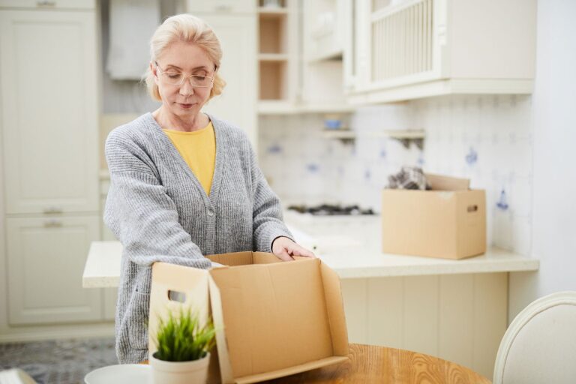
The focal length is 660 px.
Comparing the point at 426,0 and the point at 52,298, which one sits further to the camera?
the point at 52,298

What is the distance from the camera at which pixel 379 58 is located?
9.08 feet

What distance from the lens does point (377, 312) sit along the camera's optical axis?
2334 mm

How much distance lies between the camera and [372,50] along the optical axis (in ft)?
9.29

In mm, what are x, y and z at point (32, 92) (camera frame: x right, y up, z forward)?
(-1467, 571, 3789)

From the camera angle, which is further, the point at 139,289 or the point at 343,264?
the point at 343,264

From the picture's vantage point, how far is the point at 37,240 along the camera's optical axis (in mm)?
3836

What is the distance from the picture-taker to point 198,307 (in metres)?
1.17

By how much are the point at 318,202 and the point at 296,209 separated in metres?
0.46

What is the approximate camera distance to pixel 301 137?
14.9 ft

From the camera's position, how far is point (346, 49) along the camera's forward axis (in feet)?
10.6

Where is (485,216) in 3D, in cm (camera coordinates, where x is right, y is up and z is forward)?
(70, -9, 233)

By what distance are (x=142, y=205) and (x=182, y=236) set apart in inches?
4.9

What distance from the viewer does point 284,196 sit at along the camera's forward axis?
4562 mm

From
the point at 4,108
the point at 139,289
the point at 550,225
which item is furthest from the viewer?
the point at 4,108

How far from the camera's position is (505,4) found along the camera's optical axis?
7.19 feet

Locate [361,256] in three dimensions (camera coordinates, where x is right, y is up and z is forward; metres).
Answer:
(0.26, -0.23, 2.35)

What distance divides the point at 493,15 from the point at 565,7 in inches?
8.9

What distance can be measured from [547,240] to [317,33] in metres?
2.04

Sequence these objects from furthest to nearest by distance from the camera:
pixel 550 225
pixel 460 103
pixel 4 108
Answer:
pixel 4 108 > pixel 460 103 > pixel 550 225

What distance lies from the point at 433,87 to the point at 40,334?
9.25 feet

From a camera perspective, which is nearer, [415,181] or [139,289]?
[139,289]

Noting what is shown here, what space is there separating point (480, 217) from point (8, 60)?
2.81 metres
